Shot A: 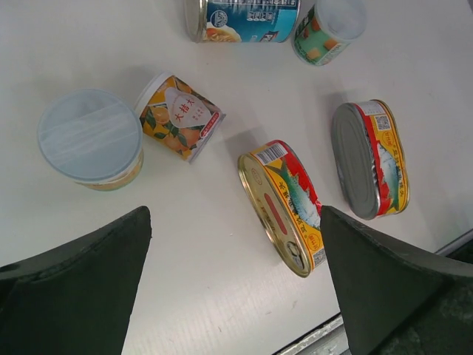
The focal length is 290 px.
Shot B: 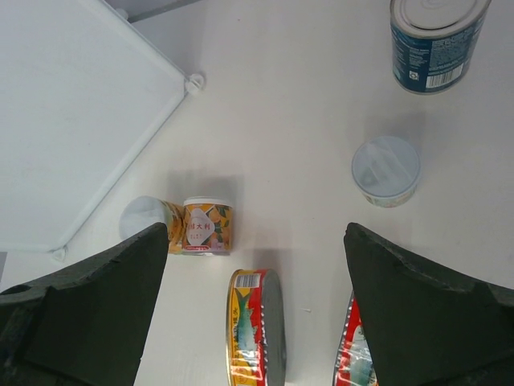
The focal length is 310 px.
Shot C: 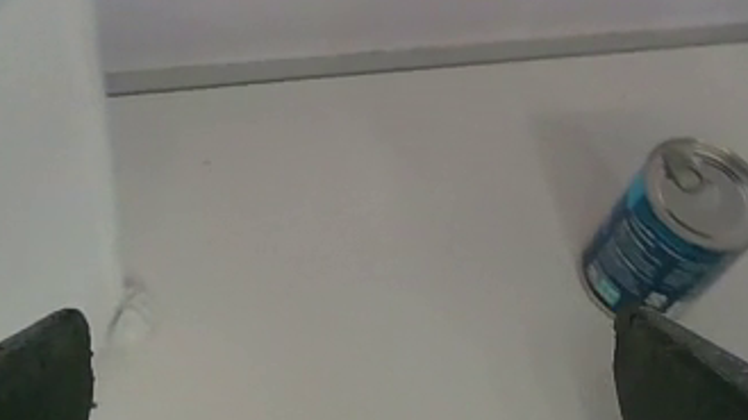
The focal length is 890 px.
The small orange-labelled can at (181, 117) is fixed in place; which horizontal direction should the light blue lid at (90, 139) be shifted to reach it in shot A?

right

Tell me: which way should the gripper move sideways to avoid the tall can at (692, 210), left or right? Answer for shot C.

left

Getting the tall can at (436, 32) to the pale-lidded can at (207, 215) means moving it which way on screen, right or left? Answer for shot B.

left

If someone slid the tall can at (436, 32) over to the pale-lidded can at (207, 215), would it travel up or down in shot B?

down

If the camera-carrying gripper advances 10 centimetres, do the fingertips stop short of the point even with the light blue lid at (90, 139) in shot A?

no

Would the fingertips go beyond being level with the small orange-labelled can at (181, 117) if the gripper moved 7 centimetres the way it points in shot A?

no

